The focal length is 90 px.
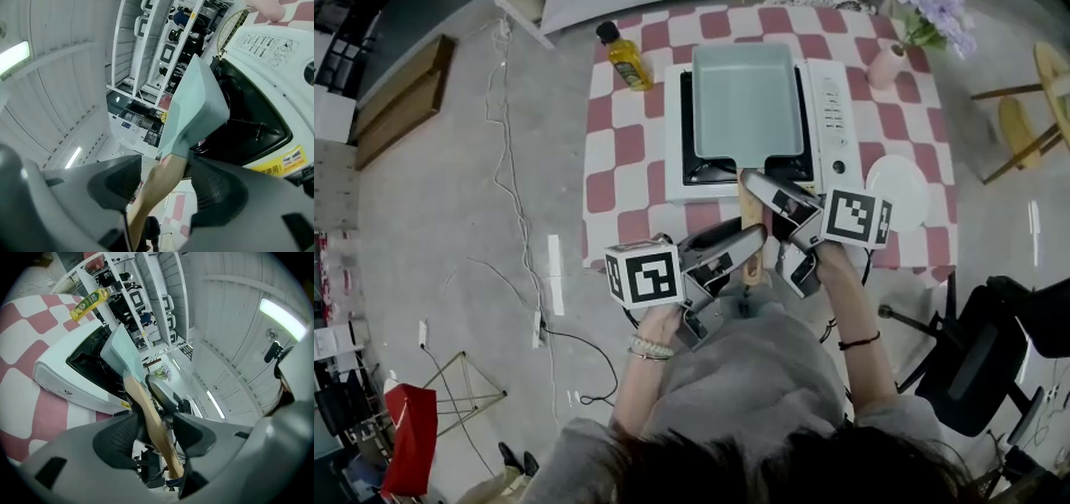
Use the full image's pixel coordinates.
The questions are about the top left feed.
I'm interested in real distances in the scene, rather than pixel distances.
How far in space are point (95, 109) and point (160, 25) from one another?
298.1 cm

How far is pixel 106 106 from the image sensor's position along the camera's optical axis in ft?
10.197

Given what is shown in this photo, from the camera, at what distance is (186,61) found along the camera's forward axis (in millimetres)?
1445

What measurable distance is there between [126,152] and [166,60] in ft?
12.766

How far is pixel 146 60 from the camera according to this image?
1228 mm

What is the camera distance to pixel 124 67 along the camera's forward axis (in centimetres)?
154.2

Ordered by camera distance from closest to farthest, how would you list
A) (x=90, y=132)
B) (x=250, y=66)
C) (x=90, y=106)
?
1. (x=250, y=66)
2. (x=90, y=106)
3. (x=90, y=132)

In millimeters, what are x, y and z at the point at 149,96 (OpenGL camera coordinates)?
(-552, 2094, -6399)

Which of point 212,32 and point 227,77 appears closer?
point 227,77

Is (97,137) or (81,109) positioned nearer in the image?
(81,109)

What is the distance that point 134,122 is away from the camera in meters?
5.721

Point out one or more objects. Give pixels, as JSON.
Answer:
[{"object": "handle", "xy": [160, 184]}]

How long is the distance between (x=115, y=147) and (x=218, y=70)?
4.783m

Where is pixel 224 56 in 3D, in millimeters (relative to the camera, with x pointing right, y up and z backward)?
(152, 154, -146)

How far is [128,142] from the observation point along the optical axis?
4621 millimetres

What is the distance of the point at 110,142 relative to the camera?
4444 millimetres

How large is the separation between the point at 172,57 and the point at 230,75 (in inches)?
45.39

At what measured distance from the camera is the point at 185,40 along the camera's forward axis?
0.768 meters
